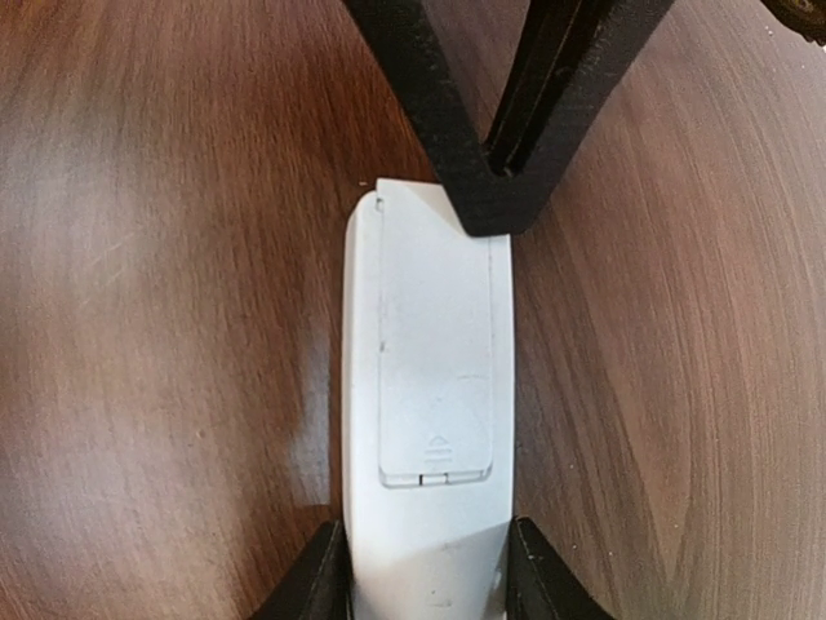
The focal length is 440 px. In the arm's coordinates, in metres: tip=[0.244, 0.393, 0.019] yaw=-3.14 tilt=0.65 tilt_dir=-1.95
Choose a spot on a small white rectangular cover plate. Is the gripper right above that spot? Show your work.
Small white rectangular cover plate: pixel (429, 300)
Spot straight below the gripper: (426, 541)
Error right in the picture ≈ -0.003 m
Error up in the picture ≈ 0.054 m
Picture right, in the arm's axes = (cos(yaw), sin(yaw)) = (cos(-3.14), sin(-3.14)) = (-1.000, -0.002)
Picture up, in the arm's axes = (-sin(yaw), cos(yaw)) = (0.002, -1.000)
Move = error right × picture right + error up × picture up = -0.003 × (-1.000, -0.002) + 0.054 × (0.002, -1.000) = (0.003, -0.054) m
New position = tip + move = (0.244, 0.393) + (0.003, -0.054) = (0.247, 0.339) m
Length of the move = √(0.003² + (-0.054)²) = 0.054 m
Lined up (within 0.02 m)? 0.054 ≥ 0.02, so no
